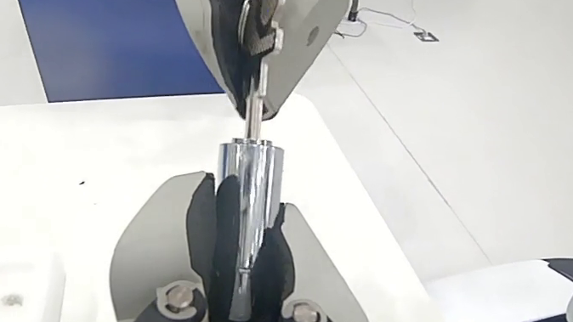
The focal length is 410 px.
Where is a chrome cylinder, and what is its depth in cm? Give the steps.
Location: (253, 163)
Endpoints: (239, 320), (252, 140)
Apparent size = sqrt((252 - 239)**2 + (320 - 140)**2) = 180 px
True size ~ 4.8 cm
Distance = focal length * true size / apparent size = 410 * 4.8 / 180 = 10.9 cm
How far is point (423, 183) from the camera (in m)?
1.513
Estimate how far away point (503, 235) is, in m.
1.363
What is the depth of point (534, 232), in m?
1.388
